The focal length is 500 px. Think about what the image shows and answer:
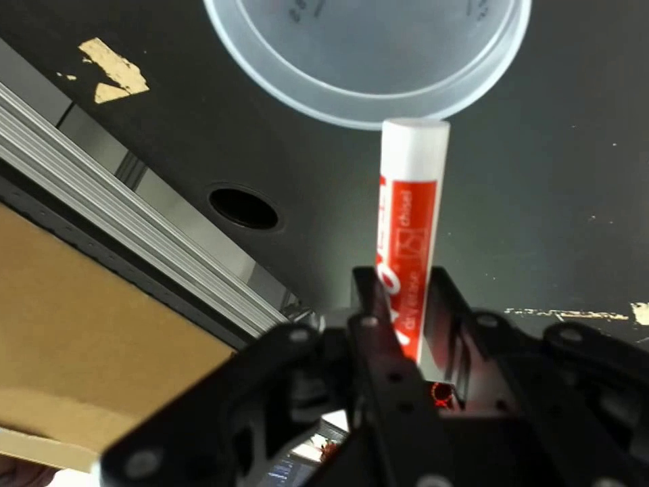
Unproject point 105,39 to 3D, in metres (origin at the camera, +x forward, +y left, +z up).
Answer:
(0.344, 0.154, 0.143)

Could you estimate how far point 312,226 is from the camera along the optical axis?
1.671 feet

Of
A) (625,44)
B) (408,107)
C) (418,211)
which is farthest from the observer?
(625,44)

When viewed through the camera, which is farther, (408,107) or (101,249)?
(101,249)

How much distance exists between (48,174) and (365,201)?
10.65 inches

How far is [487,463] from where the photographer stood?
0.279 feet

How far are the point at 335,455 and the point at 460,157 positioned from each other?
31.3 centimetres

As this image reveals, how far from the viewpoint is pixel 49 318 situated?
17.21 inches

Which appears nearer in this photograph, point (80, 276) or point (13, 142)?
point (13, 142)

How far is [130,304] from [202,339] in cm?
11.7

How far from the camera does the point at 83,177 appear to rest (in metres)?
0.435

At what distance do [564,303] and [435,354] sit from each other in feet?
1.407

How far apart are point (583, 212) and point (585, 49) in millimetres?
155

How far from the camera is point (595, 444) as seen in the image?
0.079 metres

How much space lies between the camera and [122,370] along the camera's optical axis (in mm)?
501

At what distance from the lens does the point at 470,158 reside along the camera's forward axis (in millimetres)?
366

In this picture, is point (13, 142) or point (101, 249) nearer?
point (13, 142)

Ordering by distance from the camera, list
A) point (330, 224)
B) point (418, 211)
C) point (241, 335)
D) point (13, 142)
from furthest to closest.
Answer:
point (241, 335)
point (330, 224)
point (13, 142)
point (418, 211)

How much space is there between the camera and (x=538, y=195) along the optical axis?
0.385 m

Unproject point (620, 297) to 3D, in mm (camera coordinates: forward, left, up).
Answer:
(482, -280, -51)

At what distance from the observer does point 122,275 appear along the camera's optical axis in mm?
513

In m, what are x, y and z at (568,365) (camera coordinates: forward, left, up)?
(0.117, -0.056, -0.028)

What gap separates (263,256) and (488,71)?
1.529 ft
